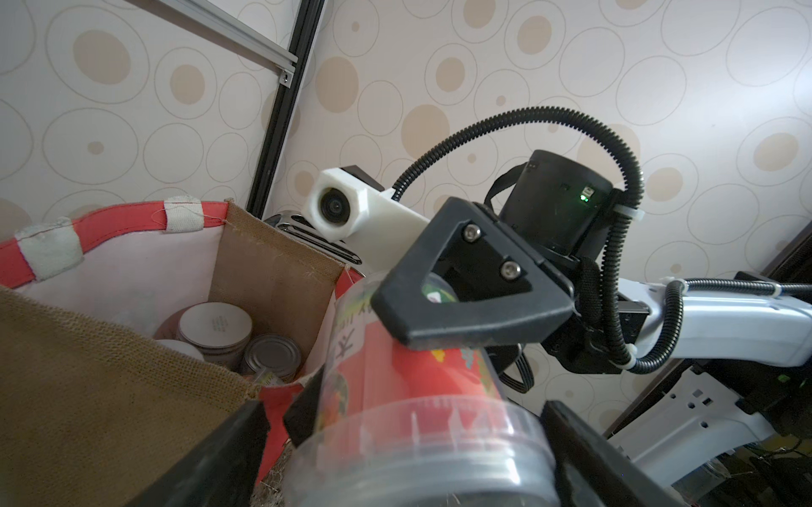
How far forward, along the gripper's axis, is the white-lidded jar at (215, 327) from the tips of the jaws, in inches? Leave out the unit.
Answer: 8.9
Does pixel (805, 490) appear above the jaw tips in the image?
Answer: no
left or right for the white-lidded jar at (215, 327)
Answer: left
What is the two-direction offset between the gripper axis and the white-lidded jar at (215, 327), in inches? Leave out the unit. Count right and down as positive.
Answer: (-9.6, 6.3)
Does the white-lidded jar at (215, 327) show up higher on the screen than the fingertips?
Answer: yes
